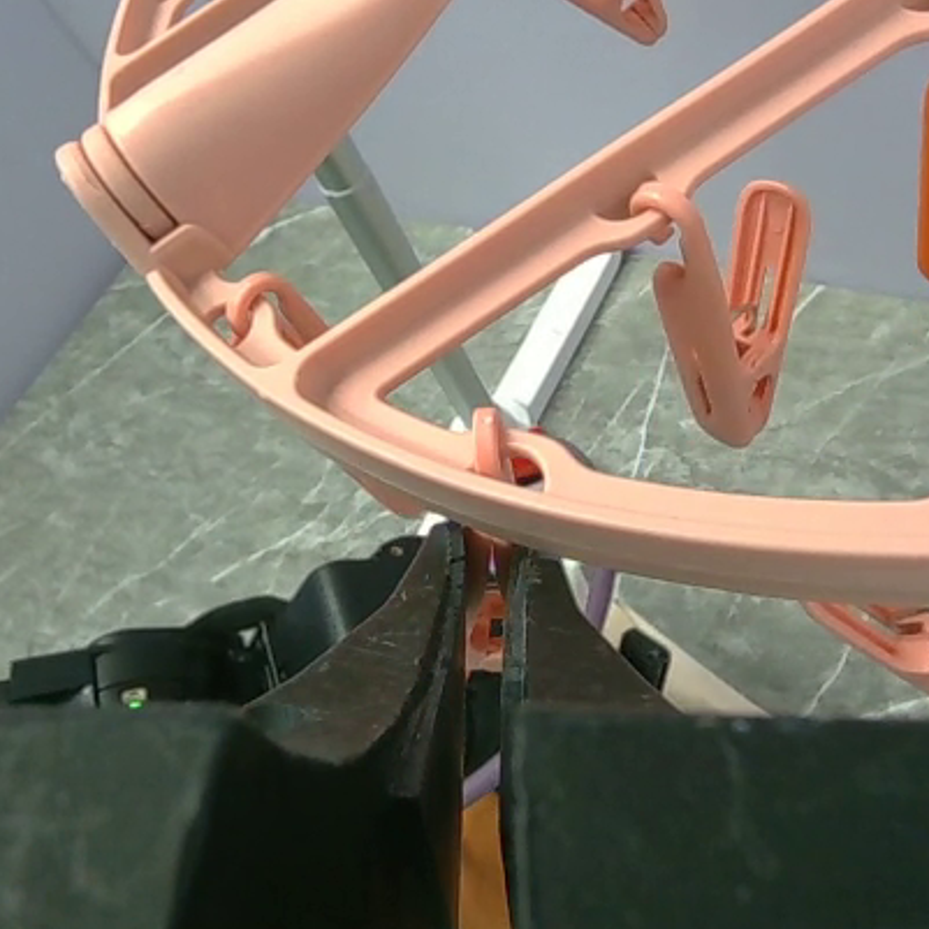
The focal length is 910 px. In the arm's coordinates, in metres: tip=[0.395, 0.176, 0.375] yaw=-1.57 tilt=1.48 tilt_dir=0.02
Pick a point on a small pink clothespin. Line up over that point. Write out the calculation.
Small pink clothespin: at (707, 348)
Going straight down, the gripper lands at: (494, 548)
Offset right in the picture ≈ 0.038 m
Offset up in the picture ≈ 0.032 m
Picture right, in the arm's axes = (cos(yaw), sin(yaw)) = (cos(-1.57), sin(-1.57)) = (0.001, -1.000)
Picture up, in the arm's axes = (-sin(yaw), cos(yaw)) = (1.000, 0.001)
Move = offset right × picture right + offset up × picture up = 0.038 × (0.001, -1.000) + 0.032 × (1.000, 0.001) = (0.032, -0.038) m
Target = tip + move = (0.395, 0.176) + (0.032, -0.038) = (0.427, 0.138) m
Length of the move = √(0.032² + (-0.038)²) = 0.050 m
Already lined up (within 0.02 m)? 0.050 ≥ 0.02, so no
